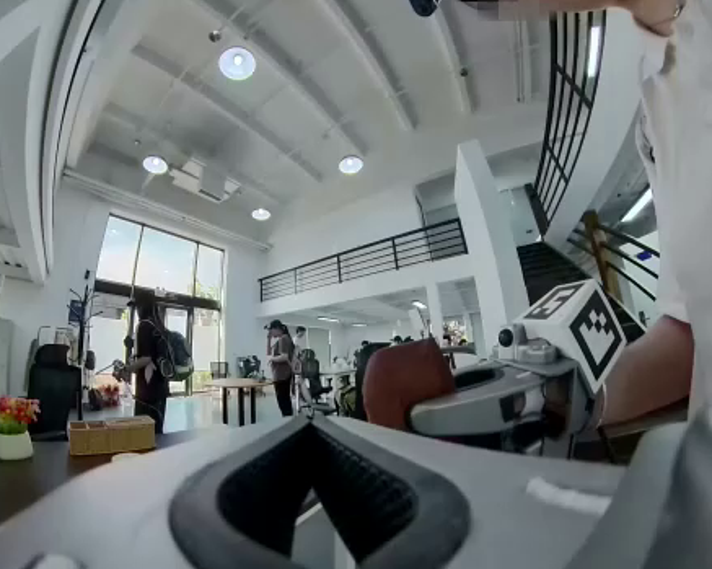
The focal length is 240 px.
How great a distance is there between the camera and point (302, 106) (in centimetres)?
466.7

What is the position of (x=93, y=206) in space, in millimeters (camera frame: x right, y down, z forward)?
(-6193, -2038, 3760)

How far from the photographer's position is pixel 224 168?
5.503 m

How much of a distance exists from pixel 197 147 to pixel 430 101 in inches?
220.26

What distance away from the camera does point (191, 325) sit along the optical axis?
19.014 feet

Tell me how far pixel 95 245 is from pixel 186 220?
2.569 m

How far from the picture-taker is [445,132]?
5.383m

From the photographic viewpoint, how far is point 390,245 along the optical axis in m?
5.861

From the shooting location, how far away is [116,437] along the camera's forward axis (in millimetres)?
506

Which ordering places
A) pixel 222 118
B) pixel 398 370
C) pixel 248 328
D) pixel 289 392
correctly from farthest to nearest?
pixel 248 328 > pixel 222 118 > pixel 289 392 > pixel 398 370

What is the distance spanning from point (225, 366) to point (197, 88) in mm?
6798

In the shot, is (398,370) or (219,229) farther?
(219,229)

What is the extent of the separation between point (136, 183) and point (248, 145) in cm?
311.6

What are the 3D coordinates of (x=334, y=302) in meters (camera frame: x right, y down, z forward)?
(-0.539, 0.464, 6.345)

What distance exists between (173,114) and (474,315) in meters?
7.871

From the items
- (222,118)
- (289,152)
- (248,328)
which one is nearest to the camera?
(222,118)

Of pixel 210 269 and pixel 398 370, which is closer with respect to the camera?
pixel 398 370

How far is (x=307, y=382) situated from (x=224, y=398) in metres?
1.268

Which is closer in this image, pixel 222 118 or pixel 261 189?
pixel 222 118

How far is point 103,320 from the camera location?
12.781 ft

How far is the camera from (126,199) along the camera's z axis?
14.246 feet

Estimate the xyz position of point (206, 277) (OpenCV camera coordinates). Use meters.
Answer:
(-4.488, -0.229, 6.531)

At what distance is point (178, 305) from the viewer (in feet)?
18.424
